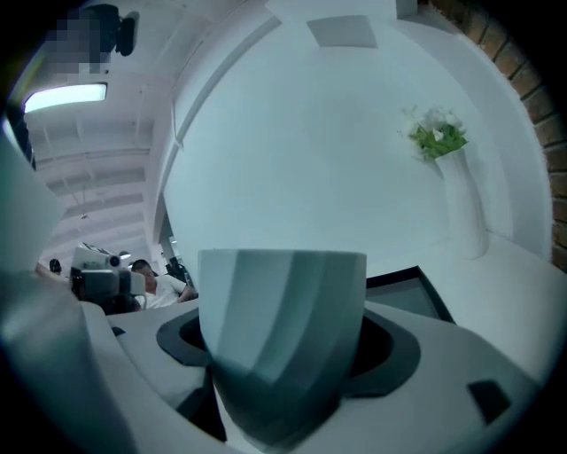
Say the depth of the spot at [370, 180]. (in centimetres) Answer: about 34.4cm
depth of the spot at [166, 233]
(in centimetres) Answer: about 316.1cm
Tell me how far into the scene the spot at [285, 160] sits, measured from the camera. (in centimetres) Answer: about 47.2cm
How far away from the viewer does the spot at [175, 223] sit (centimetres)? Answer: about 133.6cm
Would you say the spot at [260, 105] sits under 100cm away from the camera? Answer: yes
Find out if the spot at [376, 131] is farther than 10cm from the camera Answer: yes
